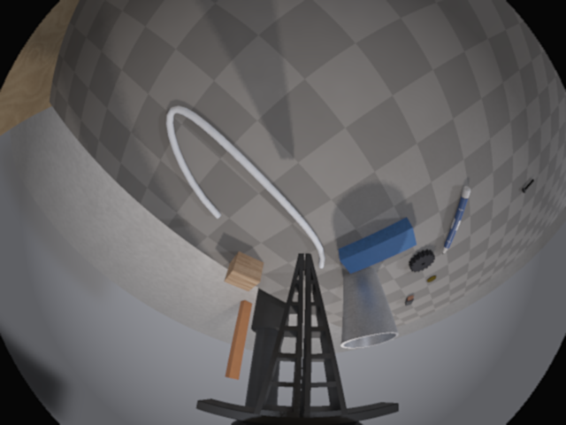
Find the distance between the block at pixel <378, 246> and the camera. (Unit: cm)
18.5 centimeters
Find the distance between the spot at pixel <471, 212> and the camera. (Unit: cm)
16.3 centimeters
Find the distance between the cup at pixel <365, 311> and the camera. (Unit: cm)
18.1 centimeters
Find the distance between the USB stick at pixel <409, 300> and the camera. (Unit: cm)
29.1 centimeters
Find the distance between the pen at pixel <457, 218> and the camera. (Unit: cm)
16.2 centimeters
Find the distance between the gear at pixel <421, 260> and the camera. (Unit: cm)
20.9 centimeters
